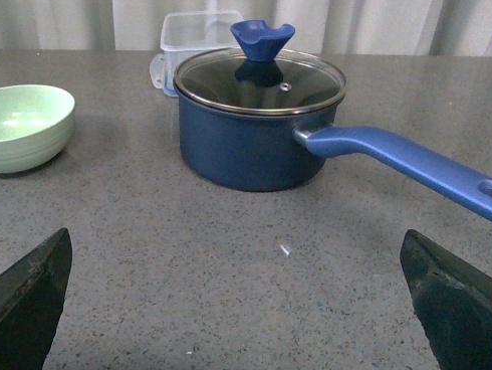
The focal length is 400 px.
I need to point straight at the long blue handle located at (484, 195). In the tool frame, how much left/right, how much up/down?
Move 15.9 centimeters right and 6.8 centimeters down.

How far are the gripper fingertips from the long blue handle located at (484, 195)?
It measures 20.6 centimeters.

